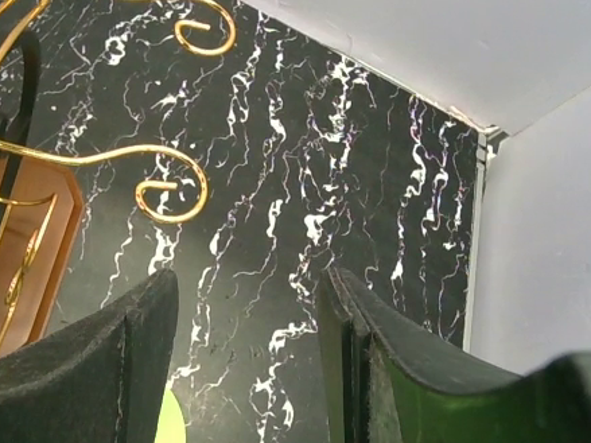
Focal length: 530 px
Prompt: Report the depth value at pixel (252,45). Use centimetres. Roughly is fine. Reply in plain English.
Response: Pixel (252,45) sits 72 centimetres from the camera.

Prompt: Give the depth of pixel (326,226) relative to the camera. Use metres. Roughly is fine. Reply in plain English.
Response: Looking through the camera, pixel (326,226) is about 0.66 metres away.

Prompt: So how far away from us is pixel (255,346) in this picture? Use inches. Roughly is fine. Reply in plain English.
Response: In this image, the depth of pixel (255,346) is roughly 22 inches.

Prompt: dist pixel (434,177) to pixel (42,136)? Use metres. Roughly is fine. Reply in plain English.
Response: Pixel (434,177) and pixel (42,136) sit about 0.52 metres from each other.

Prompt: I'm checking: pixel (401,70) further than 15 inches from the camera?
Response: yes

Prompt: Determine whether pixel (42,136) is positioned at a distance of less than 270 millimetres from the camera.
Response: no

